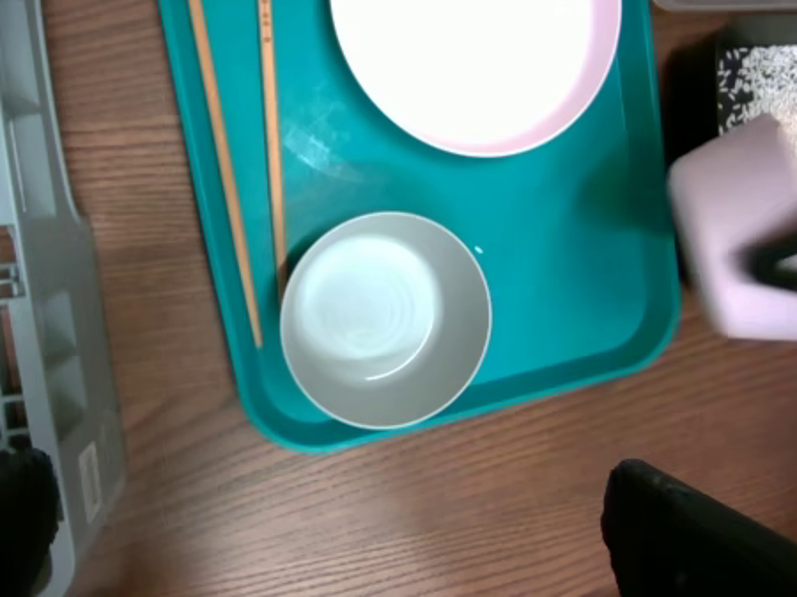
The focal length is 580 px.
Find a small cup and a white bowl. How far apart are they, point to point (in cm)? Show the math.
Small cup: at (388, 305), depth ≈ 35.9 cm
White bowl: at (479, 38), depth ≈ 35.7 cm
Gap across the image ≈ 17.6 cm
Depth gap = 35.9 − 35.7 = 0.2 cm
Distance = √(gap across the image² + depth gap²) = √(17.6² + 0.2²) = 17.6 cm
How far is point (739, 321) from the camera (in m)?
0.265
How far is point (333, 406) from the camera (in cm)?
32.4
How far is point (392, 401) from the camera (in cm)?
34.2
